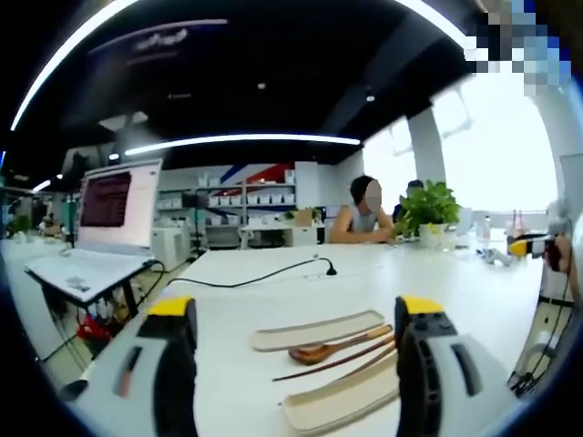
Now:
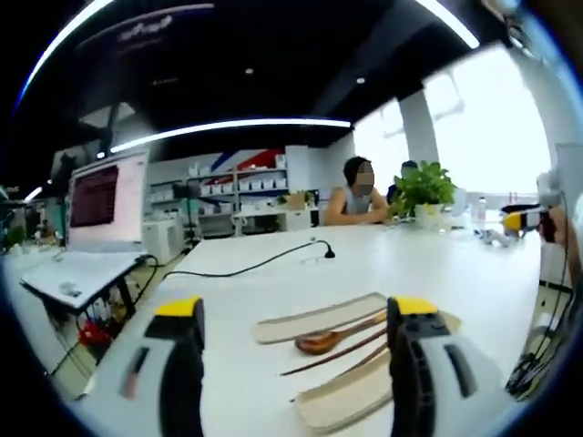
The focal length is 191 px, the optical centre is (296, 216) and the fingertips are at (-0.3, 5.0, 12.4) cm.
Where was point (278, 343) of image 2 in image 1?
[273, 351]
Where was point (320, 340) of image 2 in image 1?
[312, 351]
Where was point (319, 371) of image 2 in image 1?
[309, 379]
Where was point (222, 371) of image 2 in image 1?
[218, 373]
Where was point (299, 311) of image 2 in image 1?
[296, 323]
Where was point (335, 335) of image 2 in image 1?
[327, 348]
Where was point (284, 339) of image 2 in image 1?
[280, 348]
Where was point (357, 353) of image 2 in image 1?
[348, 365]
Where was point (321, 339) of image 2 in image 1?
[313, 350]
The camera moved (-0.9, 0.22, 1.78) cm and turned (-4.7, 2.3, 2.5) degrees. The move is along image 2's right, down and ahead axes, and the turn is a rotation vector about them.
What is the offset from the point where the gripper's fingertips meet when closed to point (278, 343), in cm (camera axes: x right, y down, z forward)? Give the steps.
Match in image 1: (273, 351)
Lens distortion: too large to triangulate
Depth by eye ~ 23.2 cm
Right of the camera ~ -2.7 cm
Down from the camera ~ 18.6 cm
From the fingertips = (right, down, depth) - fingertips = (-2.7, 18.6, 23.2) - (-0.3, 5.0, 12.4) = (-2.4, 13.6, 10.8) cm
Would the fingertips close on that exact spot? no
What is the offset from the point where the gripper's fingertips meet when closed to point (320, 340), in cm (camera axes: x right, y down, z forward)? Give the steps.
Match in image 1: (312, 351)
Lens distortion: too large to triangulate
Depth by eye ~ 21.8 cm
Right of the camera ~ 3.2 cm
Down from the camera ~ 16.8 cm
From the fingertips = (right, down, depth) - fingertips = (3.2, 16.8, 21.8) - (-0.3, 5.0, 12.4) = (3.5, 11.8, 9.4) cm
Would the fingertips close on that exact spot? no
